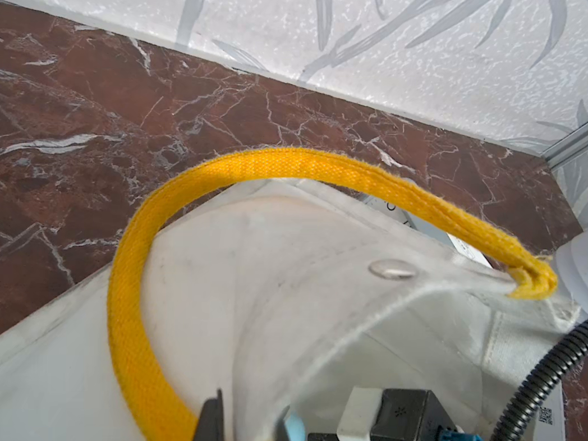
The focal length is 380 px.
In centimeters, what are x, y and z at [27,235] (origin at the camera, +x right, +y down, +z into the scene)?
(-23.4, 1.3, 30.3)

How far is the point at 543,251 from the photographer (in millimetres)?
681

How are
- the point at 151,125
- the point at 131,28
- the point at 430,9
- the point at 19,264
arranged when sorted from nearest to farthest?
1. the point at 19,264
2. the point at 151,125
3. the point at 131,28
4. the point at 430,9

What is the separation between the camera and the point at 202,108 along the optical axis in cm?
47.0

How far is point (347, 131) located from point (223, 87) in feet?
0.65

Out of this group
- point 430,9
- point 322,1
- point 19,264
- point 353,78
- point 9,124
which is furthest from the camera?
point 353,78

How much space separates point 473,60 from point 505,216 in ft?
0.81

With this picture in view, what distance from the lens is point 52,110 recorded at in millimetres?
367

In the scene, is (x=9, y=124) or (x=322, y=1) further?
(x=322, y=1)

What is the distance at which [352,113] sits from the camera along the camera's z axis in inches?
24.28

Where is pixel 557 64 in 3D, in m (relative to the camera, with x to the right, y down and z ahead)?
(0.442, -0.252, 0.700)

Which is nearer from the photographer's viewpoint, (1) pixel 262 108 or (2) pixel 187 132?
(2) pixel 187 132

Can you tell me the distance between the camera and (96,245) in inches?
12.97

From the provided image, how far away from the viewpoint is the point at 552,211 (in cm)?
75.9

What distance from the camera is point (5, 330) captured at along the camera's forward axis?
26.7 cm

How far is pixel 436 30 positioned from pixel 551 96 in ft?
1.02

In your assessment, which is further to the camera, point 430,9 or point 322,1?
point 430,9

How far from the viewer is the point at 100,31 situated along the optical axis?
44.6 cm

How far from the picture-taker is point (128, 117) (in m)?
0.41

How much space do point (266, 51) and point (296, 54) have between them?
4.9 cm

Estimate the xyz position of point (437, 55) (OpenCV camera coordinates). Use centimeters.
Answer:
(22.9, -25.2, 64.1)

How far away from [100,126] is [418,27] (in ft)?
1.58

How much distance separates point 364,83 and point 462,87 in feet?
0.60
